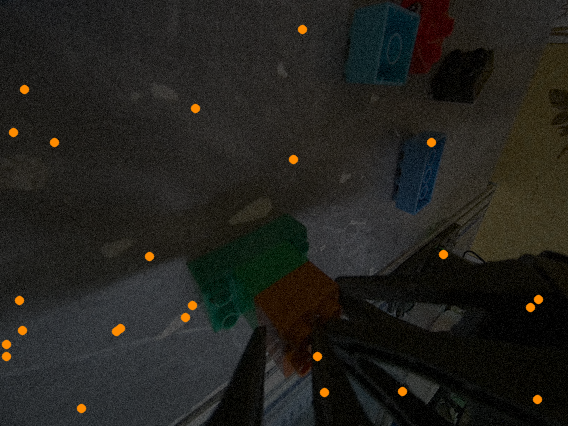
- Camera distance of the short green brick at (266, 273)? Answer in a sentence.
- I'd say 108 mm.
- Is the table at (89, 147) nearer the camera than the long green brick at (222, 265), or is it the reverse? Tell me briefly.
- The table, it seems.
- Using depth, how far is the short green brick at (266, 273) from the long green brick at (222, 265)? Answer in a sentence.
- They're about 23 mm apart.
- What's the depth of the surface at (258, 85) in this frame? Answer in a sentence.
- The depth is 106 mm.
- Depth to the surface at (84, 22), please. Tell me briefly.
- Approximately 67 mm.
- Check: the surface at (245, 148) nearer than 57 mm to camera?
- No.
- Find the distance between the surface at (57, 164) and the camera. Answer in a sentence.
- It's about 75 mm away.
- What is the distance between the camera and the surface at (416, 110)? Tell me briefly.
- Looks like 199 mm.
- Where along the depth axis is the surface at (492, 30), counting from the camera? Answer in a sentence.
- The camera is 236 mm from the surface at (492, 30).
